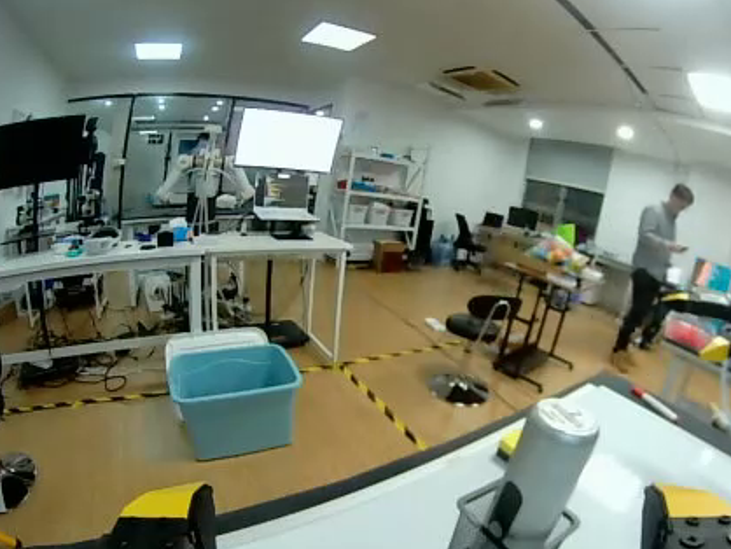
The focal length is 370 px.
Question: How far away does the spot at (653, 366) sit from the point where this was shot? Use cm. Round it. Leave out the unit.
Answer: 276

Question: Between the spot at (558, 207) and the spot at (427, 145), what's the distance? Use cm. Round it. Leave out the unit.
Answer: 227

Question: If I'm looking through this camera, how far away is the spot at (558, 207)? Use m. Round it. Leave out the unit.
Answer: 5.23

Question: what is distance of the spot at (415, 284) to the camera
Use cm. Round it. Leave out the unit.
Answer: 435

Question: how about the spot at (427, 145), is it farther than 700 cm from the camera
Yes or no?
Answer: no

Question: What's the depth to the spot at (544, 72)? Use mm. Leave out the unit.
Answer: 3002

